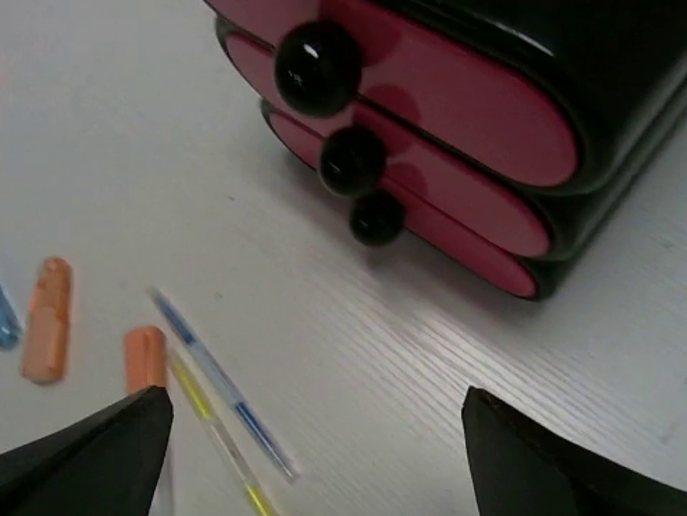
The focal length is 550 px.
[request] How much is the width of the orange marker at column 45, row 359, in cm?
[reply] Approximately 2.7 centimetres.
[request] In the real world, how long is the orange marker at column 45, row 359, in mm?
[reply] That's around 86 millimetres.
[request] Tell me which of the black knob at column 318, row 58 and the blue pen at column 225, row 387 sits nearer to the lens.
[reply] That would be the black knob.
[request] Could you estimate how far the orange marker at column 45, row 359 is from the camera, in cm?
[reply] I'd say 35.1 centimetres.
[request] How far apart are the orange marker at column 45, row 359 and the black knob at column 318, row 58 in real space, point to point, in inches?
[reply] About 10.7 inches apart.
